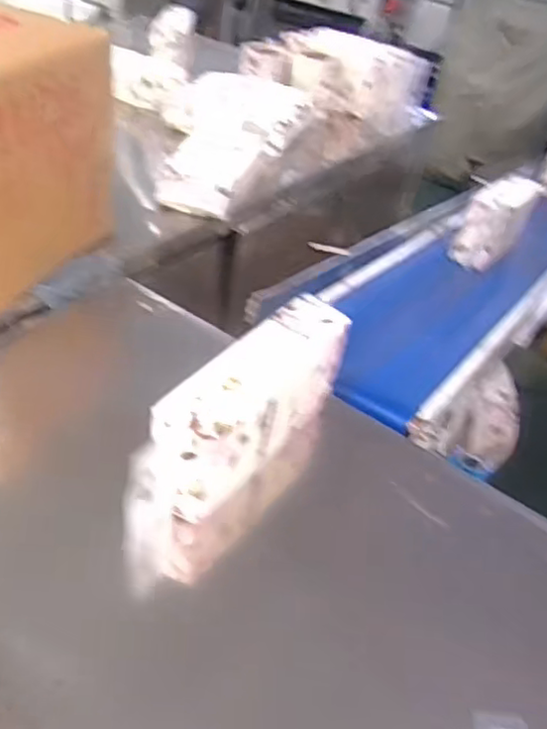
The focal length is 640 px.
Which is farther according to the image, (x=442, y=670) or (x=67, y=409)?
(x=67, y=409)

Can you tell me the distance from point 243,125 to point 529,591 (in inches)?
52.26

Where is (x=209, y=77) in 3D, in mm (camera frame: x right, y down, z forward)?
(-182, -777, 1826)

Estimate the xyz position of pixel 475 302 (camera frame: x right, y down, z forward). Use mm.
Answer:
(445, -132, 1504)

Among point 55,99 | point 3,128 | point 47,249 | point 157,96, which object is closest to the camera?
point 3,128

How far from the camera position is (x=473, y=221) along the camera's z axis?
160.1cm

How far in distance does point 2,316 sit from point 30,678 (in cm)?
62.7

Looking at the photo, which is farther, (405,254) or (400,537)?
(405,254)

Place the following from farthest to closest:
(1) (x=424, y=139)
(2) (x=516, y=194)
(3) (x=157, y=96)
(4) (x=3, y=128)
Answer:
(1) (x=424, y=139)
(3) (x=157, y=96)
(2) (x=516, y=194)
(4) (x=3, y=128)

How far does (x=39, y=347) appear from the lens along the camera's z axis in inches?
46.13

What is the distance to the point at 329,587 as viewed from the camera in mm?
983

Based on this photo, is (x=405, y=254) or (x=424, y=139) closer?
(x=405, y=254)

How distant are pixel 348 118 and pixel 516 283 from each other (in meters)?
0.79

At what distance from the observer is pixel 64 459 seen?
122.5 cm

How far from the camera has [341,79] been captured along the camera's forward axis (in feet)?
6.57

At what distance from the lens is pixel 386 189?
7.997 feet

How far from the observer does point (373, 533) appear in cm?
96.8

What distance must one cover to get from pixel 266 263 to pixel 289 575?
845mm

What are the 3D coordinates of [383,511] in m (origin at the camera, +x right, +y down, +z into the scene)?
(0.164, 0.223, 0.965)

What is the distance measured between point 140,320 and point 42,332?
0.18 metres

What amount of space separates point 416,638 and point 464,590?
0.322ft

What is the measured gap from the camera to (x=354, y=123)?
6.659 feet

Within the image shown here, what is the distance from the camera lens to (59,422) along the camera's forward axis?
3.987 ft
